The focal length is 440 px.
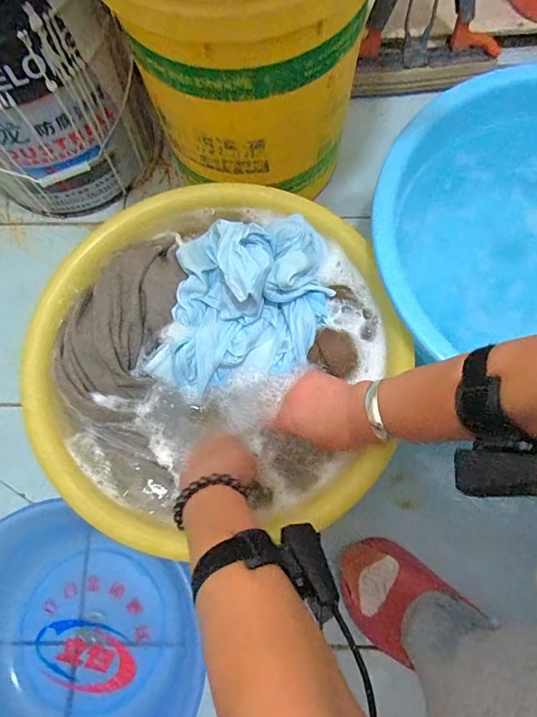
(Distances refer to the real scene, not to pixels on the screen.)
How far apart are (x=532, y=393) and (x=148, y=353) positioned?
38.7 centimetres

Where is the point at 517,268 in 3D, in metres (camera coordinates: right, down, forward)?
(0.319, -0.115, 0.557)

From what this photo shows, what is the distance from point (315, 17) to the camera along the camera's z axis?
400 millimetres

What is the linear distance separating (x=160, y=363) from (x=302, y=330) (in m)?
0.17

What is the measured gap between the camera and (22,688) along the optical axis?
50.6 cm

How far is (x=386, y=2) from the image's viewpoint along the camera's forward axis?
0.66 metres

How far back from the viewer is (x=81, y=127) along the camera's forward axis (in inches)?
22.64

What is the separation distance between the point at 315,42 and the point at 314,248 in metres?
0.20

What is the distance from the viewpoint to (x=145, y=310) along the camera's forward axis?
49.8 cm

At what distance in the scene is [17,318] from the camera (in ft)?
2.17

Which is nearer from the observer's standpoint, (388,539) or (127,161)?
(388,539)

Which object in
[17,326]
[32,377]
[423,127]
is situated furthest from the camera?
[17,326]

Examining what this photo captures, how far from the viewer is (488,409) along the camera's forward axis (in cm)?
31.3

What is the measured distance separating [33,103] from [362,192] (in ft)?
1.59

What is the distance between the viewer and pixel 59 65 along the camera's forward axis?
496 millimetres

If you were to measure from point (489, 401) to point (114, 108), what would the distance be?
0.60 metres

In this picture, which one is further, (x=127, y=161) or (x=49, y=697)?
(x=127, y=161)

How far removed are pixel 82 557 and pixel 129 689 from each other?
160 mm

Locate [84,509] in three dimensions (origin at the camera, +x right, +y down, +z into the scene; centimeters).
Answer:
(-18.6, 15.3, 44.3)

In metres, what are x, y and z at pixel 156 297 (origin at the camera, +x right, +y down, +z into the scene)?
(-0.128, -0.070, 0.499)

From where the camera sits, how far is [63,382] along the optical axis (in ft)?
1.56

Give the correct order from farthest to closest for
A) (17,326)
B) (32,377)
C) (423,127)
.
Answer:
1. (17,326)
2. (423,127)
3. (32,377)
